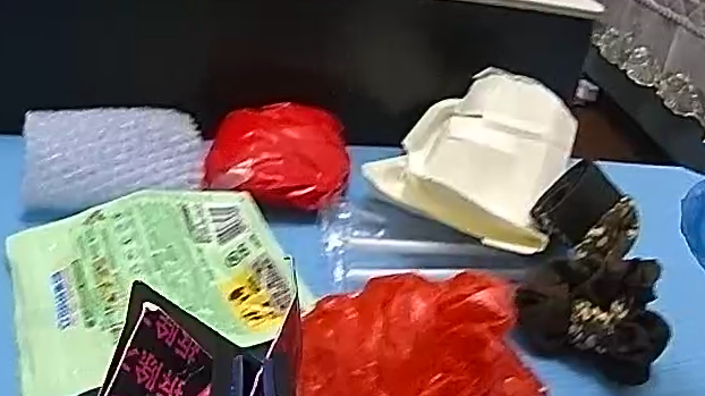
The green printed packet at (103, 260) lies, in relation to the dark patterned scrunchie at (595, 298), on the left side of it in the image.
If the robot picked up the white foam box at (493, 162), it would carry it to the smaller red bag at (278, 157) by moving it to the left in the frame.
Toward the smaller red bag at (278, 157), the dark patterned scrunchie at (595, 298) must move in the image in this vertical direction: up.
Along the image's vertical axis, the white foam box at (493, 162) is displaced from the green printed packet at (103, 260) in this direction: up.
